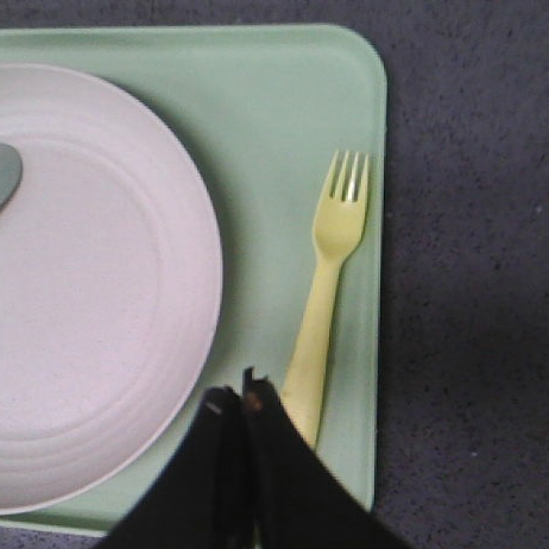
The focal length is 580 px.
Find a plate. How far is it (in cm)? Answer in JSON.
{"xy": [55, 349], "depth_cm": 30.8}
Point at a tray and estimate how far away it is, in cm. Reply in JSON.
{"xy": [260, 101], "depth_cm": 31.6}
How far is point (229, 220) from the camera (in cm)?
30.9
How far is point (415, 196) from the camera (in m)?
0.30
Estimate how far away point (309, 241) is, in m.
0.30
